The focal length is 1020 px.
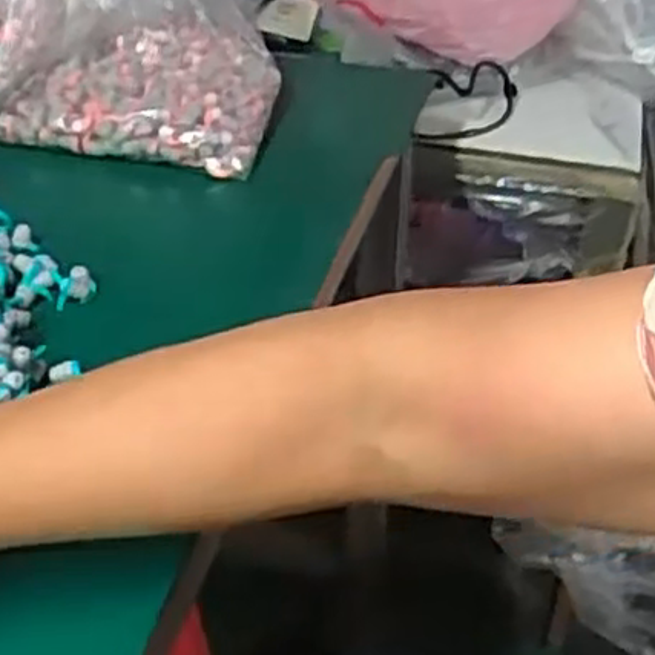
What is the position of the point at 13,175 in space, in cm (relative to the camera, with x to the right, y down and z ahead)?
(-21.4, -10.4, 69.2)

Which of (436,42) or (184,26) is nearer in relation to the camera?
(184,26)

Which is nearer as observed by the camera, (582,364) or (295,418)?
(582,364)

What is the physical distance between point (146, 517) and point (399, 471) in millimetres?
91

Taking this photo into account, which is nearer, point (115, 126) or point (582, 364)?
point (582, 364)

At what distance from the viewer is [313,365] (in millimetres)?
349

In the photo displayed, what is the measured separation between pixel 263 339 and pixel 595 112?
66.2cm

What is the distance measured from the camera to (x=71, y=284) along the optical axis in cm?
55.6

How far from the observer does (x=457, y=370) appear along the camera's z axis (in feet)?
1.104

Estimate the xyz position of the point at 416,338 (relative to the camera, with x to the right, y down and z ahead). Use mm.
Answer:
(30, 4, 347)

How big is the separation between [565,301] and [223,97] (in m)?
0.409

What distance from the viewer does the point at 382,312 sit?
14.39 inches

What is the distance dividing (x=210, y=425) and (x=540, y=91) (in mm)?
690

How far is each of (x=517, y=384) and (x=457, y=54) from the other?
61.2 centimetres

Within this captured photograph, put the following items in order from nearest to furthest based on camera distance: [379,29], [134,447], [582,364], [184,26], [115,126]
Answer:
[582,364]
[134,447]
[115,126]
[184,26]
[379,29]

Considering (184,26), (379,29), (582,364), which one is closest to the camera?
(582,364)

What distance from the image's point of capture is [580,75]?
0.961 metres

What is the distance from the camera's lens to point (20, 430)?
35.8cm

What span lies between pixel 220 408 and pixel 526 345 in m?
0.106

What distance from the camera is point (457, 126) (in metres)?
0.936

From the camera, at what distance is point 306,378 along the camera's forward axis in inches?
13.74

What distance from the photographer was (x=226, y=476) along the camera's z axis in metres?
0.359

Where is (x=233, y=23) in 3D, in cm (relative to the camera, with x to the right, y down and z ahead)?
(-7.2, -23.3, 77.0)
